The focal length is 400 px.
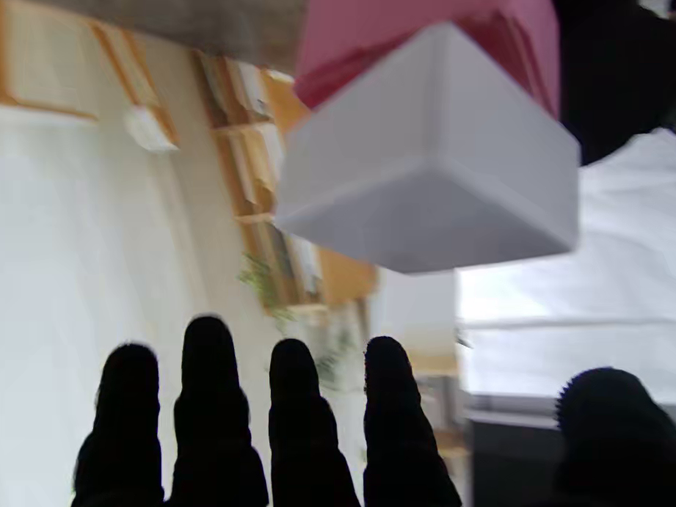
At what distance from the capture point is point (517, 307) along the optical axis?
166.8 cm

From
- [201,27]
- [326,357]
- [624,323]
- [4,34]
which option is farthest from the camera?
[624,323]

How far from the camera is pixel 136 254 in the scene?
1.208 feet

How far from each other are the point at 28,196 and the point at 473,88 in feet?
1.199

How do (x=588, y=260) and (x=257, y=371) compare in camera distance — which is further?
(x=588, y=260)

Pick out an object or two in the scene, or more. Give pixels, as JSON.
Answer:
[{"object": "white box", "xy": [430, 161]}]

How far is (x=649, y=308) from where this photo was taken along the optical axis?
1476 mm

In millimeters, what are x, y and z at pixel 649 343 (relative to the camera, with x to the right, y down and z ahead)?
(1139, 328, 1487)

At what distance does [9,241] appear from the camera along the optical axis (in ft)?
0.985

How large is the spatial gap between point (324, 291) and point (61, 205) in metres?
0.311

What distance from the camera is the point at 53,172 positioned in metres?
0.336

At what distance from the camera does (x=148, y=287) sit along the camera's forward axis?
14.46 inches

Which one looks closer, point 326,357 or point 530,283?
point 326,357

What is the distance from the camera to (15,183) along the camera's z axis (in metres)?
0.314

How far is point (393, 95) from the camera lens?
3.53 inches

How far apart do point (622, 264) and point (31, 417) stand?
5.742 ft

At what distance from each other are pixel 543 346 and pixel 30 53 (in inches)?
70.90

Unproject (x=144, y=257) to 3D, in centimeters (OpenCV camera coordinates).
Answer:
(-18.3, 0.4, 37.2)
